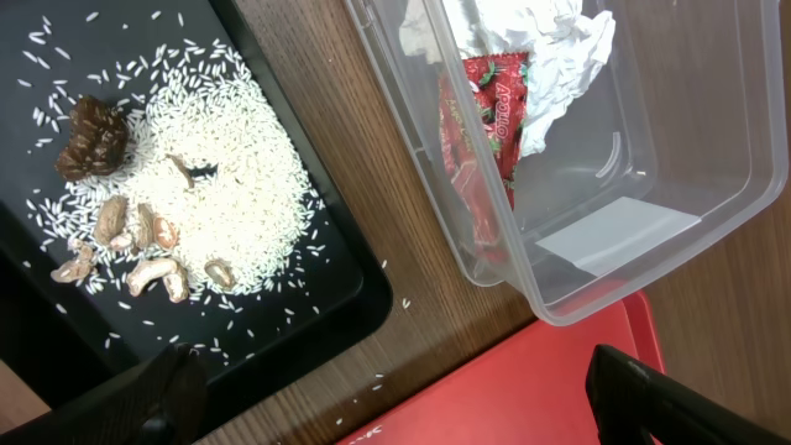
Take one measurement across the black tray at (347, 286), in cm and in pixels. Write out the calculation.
Physical span ≈ 17.5 cm
Edge pixels: (16, 266), (293, 113)
Apparent span = sqrt((293 - 16)^2 + (266 - 113)^2) = 316 px
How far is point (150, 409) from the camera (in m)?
0.08
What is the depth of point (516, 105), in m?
0.26
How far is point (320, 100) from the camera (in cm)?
25.3
